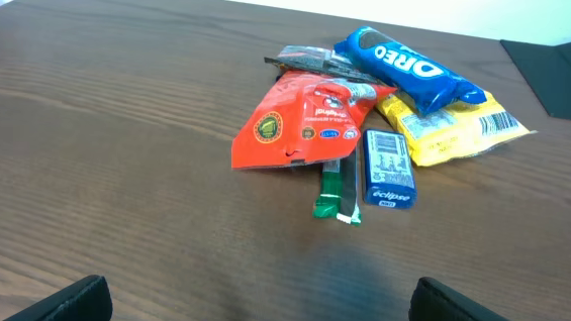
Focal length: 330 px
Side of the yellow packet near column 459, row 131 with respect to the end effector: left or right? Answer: Right, no doubt.
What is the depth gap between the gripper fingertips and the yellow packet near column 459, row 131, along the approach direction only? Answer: It's 21.6 centimeters.
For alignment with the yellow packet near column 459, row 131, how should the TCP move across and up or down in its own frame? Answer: It's 18.3 centimeters to the right and 2.0 centimeters down.
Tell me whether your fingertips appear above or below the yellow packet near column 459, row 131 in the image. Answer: The fingertips appear below the yellow packet near column 459, row 131 in the image.
